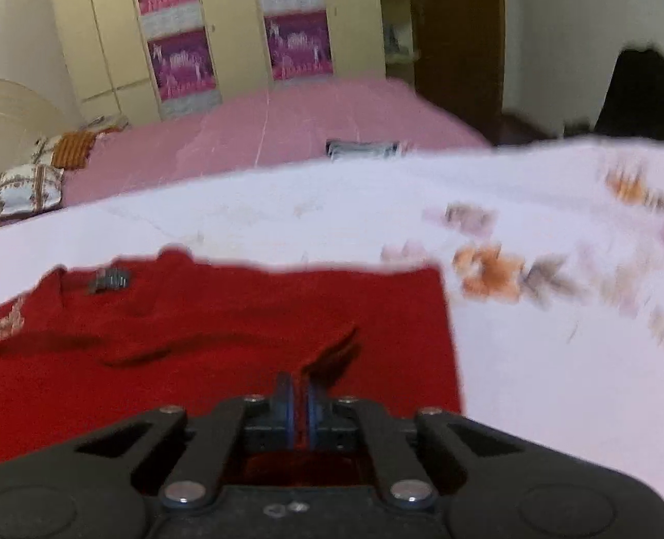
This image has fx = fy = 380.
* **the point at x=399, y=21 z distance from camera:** 244 cm
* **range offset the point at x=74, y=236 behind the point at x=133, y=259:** 6 cm
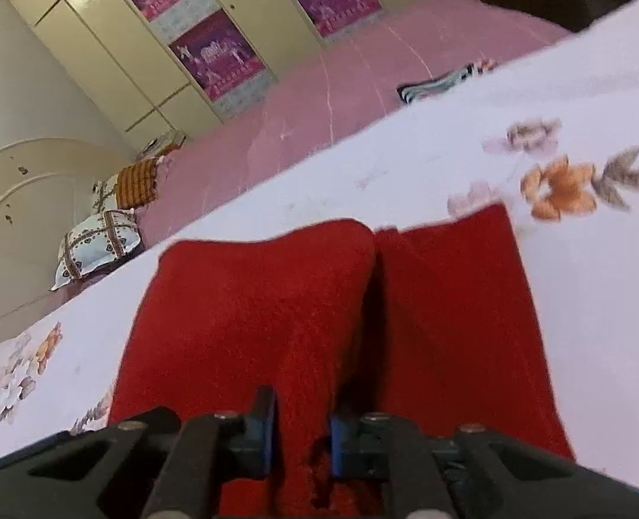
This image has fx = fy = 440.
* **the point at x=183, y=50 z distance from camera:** 228 cm
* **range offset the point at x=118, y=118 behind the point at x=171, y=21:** 34 cm
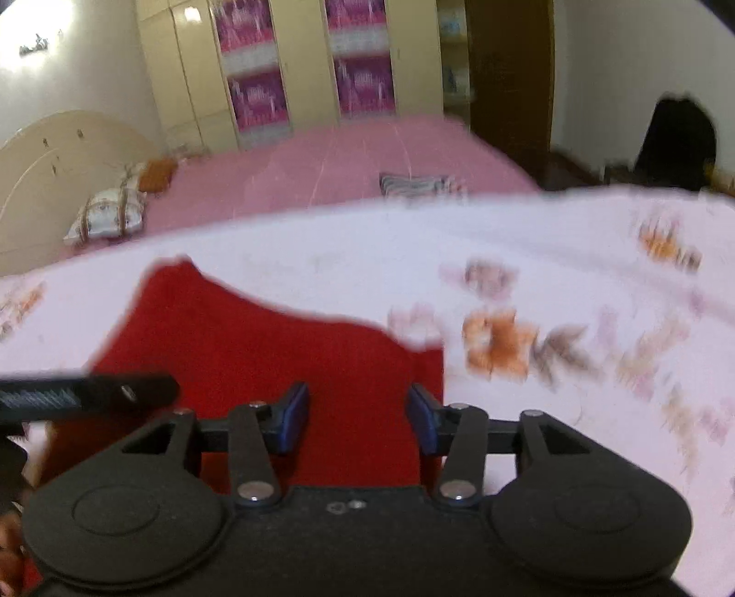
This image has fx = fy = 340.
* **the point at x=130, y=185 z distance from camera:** 143 cm
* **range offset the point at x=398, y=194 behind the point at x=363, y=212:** 53 cm
